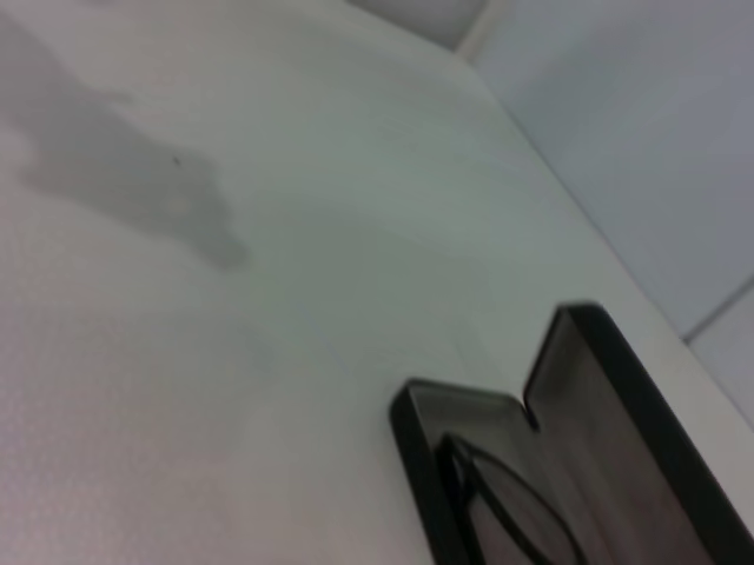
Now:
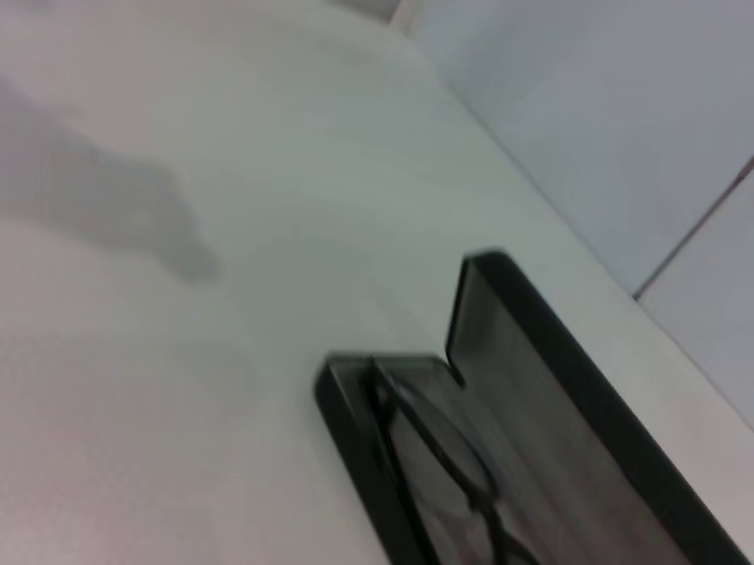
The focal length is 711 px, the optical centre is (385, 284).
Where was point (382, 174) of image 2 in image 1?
[446, 200]
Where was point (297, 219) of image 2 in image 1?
[367, 239]
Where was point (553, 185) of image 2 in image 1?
[609, 222]
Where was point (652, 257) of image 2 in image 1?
[707, 303]
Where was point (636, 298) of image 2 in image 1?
[687, 341]
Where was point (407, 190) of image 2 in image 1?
[469, 217]
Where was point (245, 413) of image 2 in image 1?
[319, 428]
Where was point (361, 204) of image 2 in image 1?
[426, 228]
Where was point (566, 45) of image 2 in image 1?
[633, 85]
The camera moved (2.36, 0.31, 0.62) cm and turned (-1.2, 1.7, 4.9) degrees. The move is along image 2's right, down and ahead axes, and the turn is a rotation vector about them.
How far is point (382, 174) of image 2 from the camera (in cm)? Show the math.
Match in image 1: (446, 200)
Lens distortion: small
With the camera's turn undone = (446, 200) rotated by (1.2, -1.7, -4.9) degrees = (417, 181)
Disparity in x = 417 - 382 = 35 px
Pixels from centre = 417 - 385 = 32 px
Depth = (focal length * move right - pixels from centre * move ahead) / disparity = (711 * 2.36 - 32 * 0.62) / 35 = (1677.96 - 19.84) / 35 = 1658.12 / 35 = 47.4 cm
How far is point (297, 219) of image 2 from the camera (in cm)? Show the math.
Match in image 1: (367, 239)
Lens distortion: small
With the camera's turn undone = (367, 239) rotated by (1.2, -1.7, -4.9) degrees = (341, 227)
Disparity in x = 341 - 297 = 44 px
Pixels from centre = 341 - 385 = -44 px
Depth = (focal length * move right - pixels from centre * move ahead) / disparity = (711 * 2.36 - (-44) * 0.62) / 44 = (1677.96 - (-27.28)) / 44 = 1705.24 / 44 = 38.8 cm
